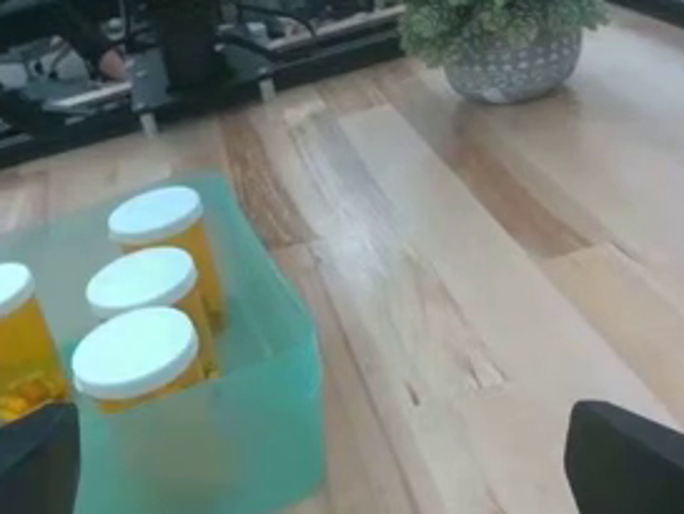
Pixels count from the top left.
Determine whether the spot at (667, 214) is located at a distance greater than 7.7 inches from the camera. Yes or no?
yes

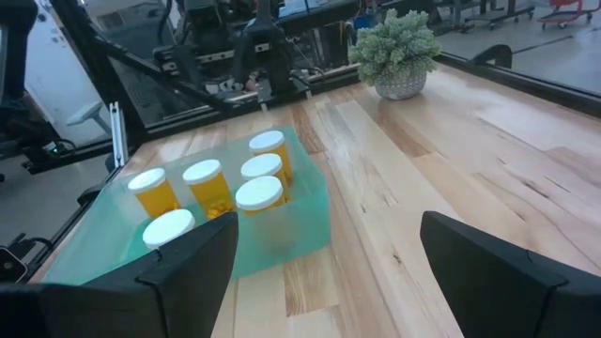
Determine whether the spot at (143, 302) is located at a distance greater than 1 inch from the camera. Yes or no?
yes

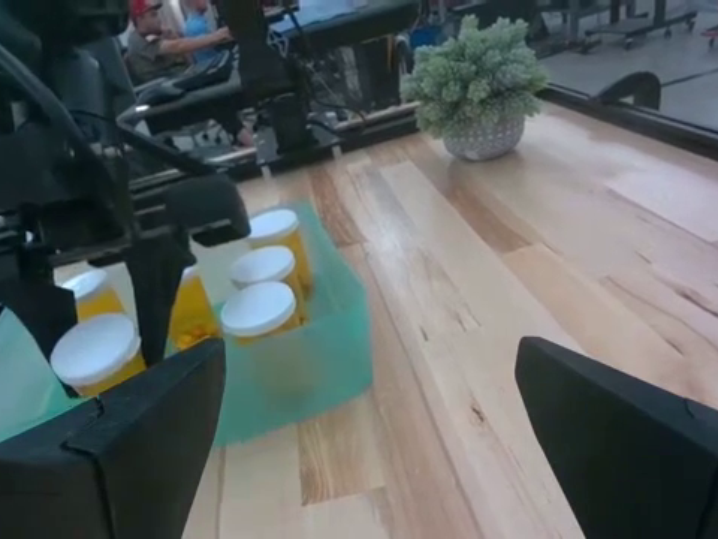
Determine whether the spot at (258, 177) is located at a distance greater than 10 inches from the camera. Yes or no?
yes

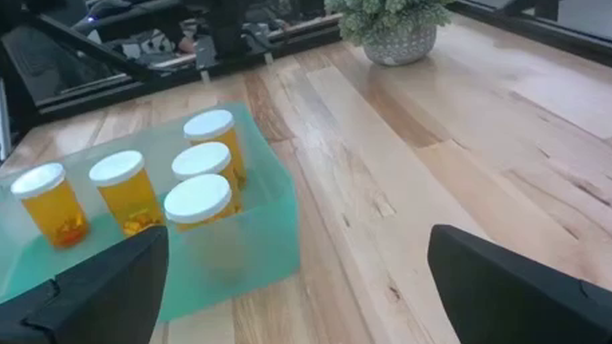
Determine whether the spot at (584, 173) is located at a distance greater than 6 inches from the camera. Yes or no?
yes

